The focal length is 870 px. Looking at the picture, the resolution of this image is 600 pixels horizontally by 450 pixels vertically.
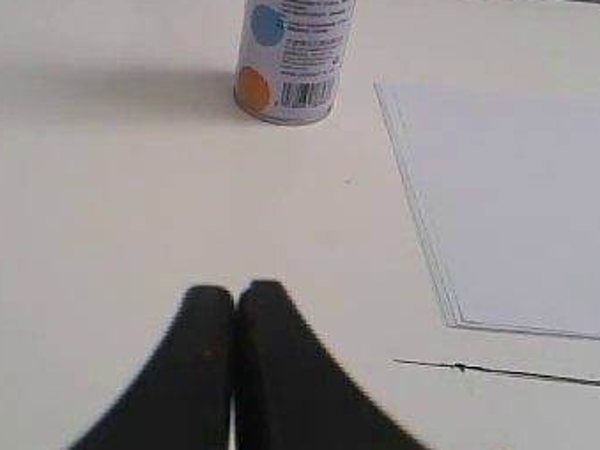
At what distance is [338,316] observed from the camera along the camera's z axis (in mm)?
387

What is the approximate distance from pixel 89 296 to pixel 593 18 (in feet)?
1.590

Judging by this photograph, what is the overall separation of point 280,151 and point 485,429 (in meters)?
0.191

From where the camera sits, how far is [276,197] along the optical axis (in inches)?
17.56

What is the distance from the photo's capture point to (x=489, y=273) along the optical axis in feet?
1.404

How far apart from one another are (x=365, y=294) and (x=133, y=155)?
0.146 metres

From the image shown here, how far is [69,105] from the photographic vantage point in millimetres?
484

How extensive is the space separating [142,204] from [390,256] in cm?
12.3

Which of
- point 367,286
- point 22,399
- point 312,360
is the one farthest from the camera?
point 367,286

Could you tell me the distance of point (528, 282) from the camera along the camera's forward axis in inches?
16.80

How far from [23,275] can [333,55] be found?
216 mm

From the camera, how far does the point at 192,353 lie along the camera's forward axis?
0.102 metres

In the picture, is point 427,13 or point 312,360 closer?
point 312,360

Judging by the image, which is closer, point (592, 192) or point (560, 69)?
point (592, 192)

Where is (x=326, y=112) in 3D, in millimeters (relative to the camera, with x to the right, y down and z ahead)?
(16, -67, 515)

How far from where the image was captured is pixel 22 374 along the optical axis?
0.335 meters

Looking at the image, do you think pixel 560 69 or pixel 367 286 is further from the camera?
pixel 560 69

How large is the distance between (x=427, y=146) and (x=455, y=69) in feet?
0.339

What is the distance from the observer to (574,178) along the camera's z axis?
1.650 feet

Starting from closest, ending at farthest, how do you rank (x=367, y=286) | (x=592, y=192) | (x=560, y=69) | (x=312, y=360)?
(x=312, y=360)
(x=367, y=286)
(x=592, y=192)
(x=560, y=69)

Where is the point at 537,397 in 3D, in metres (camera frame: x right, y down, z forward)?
(0.094, 0.068, 0.369)

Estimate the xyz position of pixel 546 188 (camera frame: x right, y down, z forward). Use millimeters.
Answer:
(134, -21, 491)

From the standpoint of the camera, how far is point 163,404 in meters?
0.088
